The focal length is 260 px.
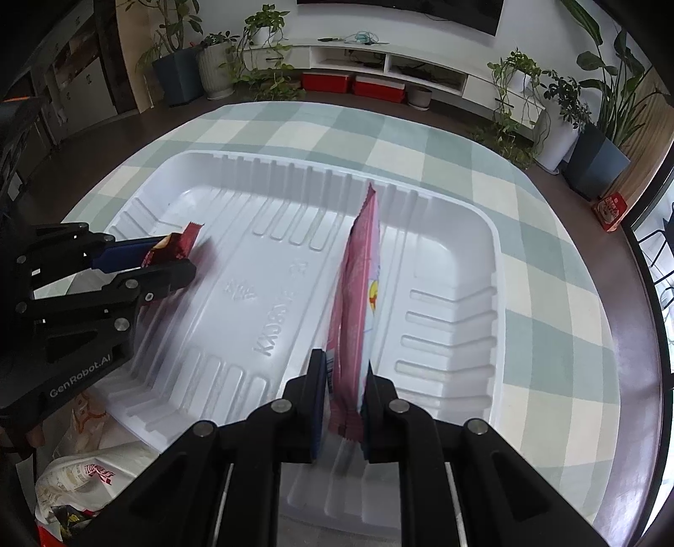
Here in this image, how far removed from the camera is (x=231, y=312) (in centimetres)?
14.5

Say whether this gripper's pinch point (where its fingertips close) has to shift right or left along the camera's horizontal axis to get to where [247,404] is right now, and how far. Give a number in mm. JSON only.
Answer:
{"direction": "left", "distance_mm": 48}

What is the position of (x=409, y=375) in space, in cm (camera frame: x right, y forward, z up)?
(3.9, 13.3, -4.6)

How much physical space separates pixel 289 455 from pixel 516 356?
0.154 m

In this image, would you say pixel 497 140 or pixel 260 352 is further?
pixel 497 140

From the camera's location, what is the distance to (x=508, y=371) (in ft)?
0.443

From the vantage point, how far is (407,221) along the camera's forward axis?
178 millimetres

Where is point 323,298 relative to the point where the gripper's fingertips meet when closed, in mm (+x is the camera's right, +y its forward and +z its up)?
(-10, 23, 33)

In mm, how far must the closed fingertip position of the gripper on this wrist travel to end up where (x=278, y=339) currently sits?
37

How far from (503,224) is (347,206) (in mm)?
146

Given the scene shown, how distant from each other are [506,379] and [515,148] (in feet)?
5.605

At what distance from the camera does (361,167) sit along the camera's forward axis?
0.219 m

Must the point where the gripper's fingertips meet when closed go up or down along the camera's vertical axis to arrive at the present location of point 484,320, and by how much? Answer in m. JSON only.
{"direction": "up", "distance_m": 0.021}

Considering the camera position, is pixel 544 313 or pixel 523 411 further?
pixel 544 313

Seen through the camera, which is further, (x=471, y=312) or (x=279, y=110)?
(x=279, y=110)

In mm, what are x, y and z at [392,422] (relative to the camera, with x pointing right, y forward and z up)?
(17, 72, -40)

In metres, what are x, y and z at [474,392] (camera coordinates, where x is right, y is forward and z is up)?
(0.068, 0.109, -0.050)

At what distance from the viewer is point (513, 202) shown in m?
0.212

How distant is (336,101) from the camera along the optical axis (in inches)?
52.88

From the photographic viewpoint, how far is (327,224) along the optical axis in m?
0.180

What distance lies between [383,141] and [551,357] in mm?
259

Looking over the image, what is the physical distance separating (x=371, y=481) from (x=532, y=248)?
22.6 cm

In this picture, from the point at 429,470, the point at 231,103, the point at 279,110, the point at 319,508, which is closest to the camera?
the point at 429,470

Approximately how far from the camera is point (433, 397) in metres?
0.127

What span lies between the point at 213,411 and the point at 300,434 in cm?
7.7

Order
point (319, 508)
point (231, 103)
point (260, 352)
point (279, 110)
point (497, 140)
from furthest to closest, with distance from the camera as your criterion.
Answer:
point (231, 103) → point (497, 140) → point (279, 110) → point (260, 352) → point (319, 508)

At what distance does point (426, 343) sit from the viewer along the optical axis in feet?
0.468
